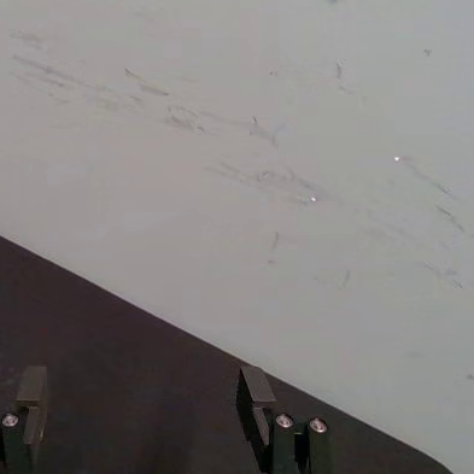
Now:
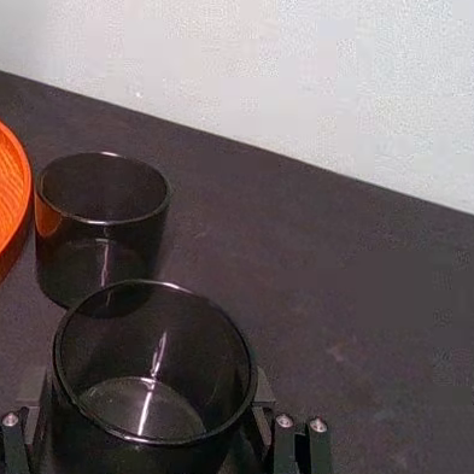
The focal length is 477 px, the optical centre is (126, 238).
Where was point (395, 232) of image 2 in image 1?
[187, 385]
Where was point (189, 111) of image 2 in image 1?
[31, 235]
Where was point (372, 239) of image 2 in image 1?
[165, 393]
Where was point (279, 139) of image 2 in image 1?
[107, 276]
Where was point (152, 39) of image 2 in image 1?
[3, 165]
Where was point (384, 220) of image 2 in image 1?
[181, 371]
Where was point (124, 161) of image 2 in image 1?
out of view
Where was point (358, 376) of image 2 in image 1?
out of view
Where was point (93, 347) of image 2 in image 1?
out of view
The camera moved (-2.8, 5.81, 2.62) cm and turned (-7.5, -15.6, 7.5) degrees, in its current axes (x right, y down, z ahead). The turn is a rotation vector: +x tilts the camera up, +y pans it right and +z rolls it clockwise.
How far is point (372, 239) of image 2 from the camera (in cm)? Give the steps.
Same point in image 1: (165, 393)
Lens distortion: small
Without the rotation = (165, 393) rotated by (7.5, 15.6, -7.5) degrees = (315, 319)
Shift in y = 319 − 239 = 80 px
Pixels from centre = 319 − 238 = 81 px
Depth = (focal length × move down − pixels from centre × move ahead) / shift = (477 × 5.81 − 81 × 2.62) / 80 = (2771.37 − 212.22) / 80 = 2559.15 / 80 = 32.0 cm
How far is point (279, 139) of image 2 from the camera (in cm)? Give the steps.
Same point in image 1: (107, 276)
Lens distortion: small
Without the rotation = (107, 276) rotated by (7.5, 15.6, -7.5) degrees = (240, 207)
Shift in y = 207 − 139 = 68 px
Pixels from centre = 207 − 238 = -31 px
Depth = (focal length × move down − pixels from centre × move ahead) / shift = (477 × 5.81 − (-31) × 2.62) / 68 = (2771.37 − (-81.22)) / 68 = 2852.59 / 68 = 41.9 cm
